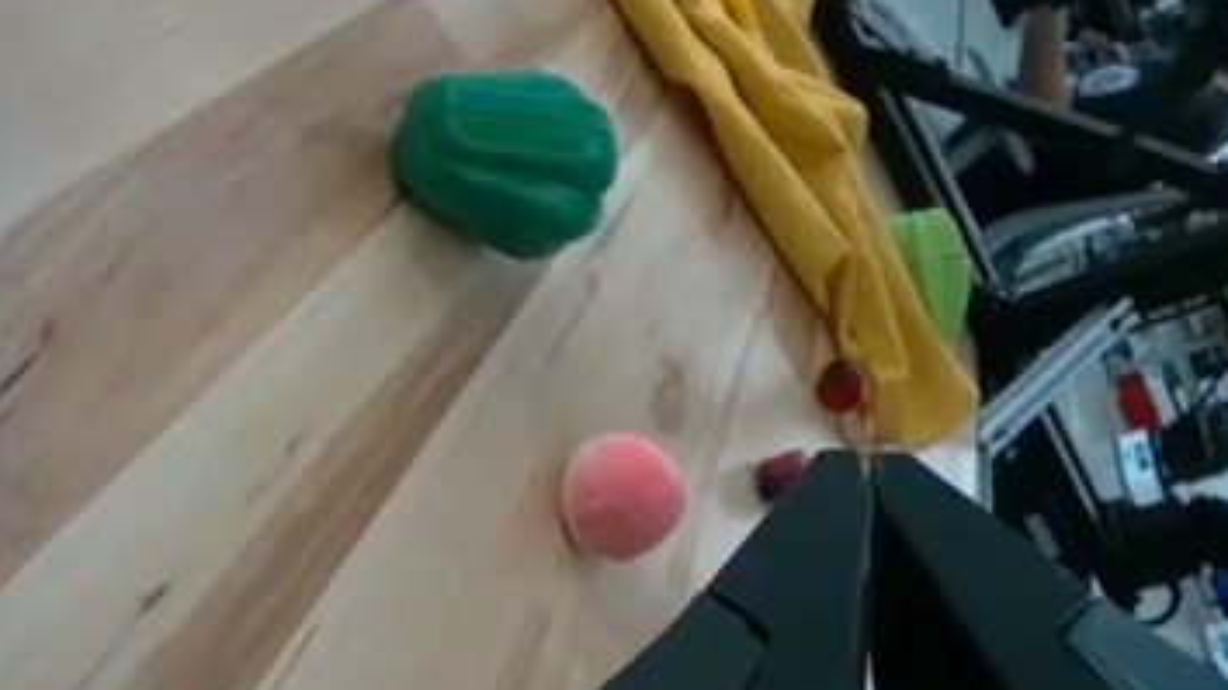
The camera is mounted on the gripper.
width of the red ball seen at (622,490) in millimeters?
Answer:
The width across the red ball seen at (622,490) works out to 34 millimetres.
